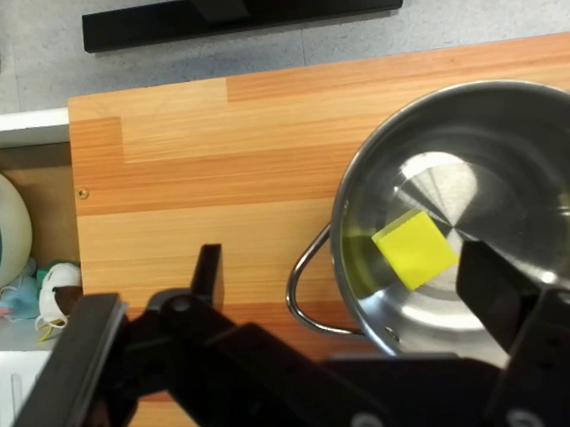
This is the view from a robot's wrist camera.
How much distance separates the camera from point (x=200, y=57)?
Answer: about 88.1 centimetres
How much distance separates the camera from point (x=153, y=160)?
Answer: about 28.6 centimetres
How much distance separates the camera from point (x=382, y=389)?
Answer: about 8.5 centimetres
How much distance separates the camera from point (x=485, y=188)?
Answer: about 24.4 centimetres
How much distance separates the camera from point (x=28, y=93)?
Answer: about 94.1 centimetres
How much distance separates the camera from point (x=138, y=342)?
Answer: about 10.2 centimetres
